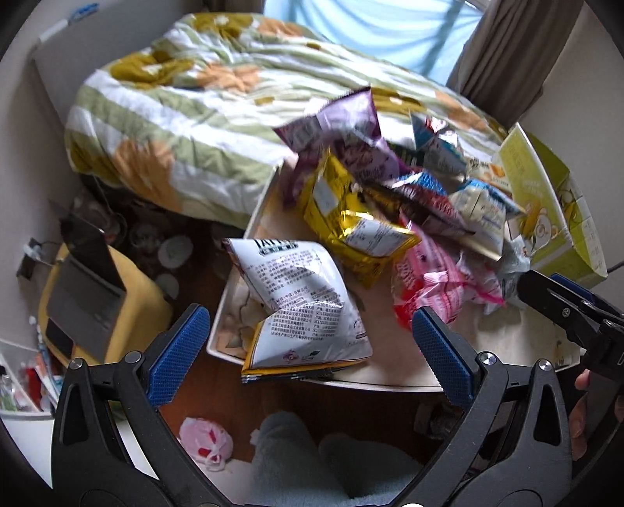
Comparing the gold bag at pixel (x=351, y=222) and the flowered quilt at pixel (x=187, y=117), the more distant object is the flowered quilt.
Comparing pixel (x=379, y=353) and pixel (x=174, y=142), the more distant object is pixel (x=174, y=142).
Comparing the small pale table at pixel (x=394, y=367) and pixel (x=256, y=250), the more distant object is the small pale table at pixel (x=394, y=367).
Comparing pixel (x=303, y=74) and the purple bag at pixel (x=343, y=133), the more distant object is pixel (x=303, y=74).
Comparing pixel (x=351, y=272) and pixel (x=428, y=112), the more distant object is pixel (x=428, y=112).
